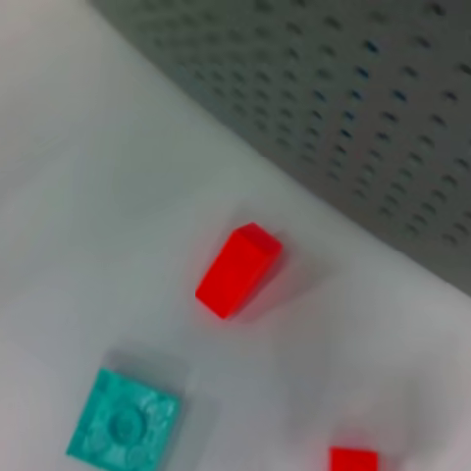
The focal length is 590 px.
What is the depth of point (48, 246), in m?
0.246
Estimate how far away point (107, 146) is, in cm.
25.6
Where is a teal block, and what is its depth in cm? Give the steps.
Position in the image: (124, 425)
Edge pixels: (83, 409), (170, 444)
Apparent span = √((170 - 83)² + (444 - 409)²) = 94 px
Actual span ≈ 3.4 cm
Distance from the camera = focal length · actual span / apparent span = 590 · 3.4 / 94 = 21.3 cm
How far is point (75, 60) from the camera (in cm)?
27.0
